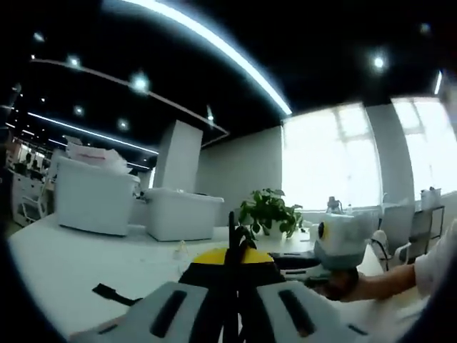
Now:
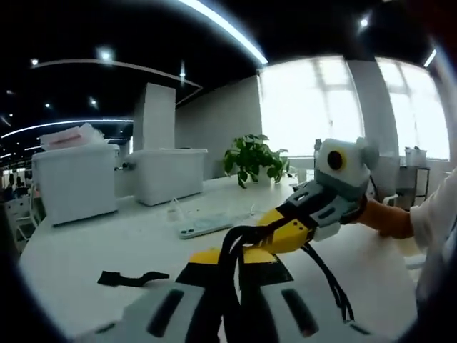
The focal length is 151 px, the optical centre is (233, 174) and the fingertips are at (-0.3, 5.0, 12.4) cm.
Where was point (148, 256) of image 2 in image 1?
[145, 285]
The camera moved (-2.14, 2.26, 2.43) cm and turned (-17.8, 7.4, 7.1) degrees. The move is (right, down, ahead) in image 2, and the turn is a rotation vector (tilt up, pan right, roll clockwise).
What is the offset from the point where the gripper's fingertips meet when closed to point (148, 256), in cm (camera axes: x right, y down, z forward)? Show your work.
Match in image 1: (145, 285)
Lens distortion: too large to triangulate
Depth ≈ 23.9 cm
Right of the camera ≈ -17.5 cm
Down from the camera ≈ 16.8 cm
Offset = (right, down, depth) − fingertips = (-17.5, 16.8, 23.9) − (-0.3, 5.0, 12.4) = (-17.2, 11.8, 11.5) cm
Would the fingertips close on that exact spot? no
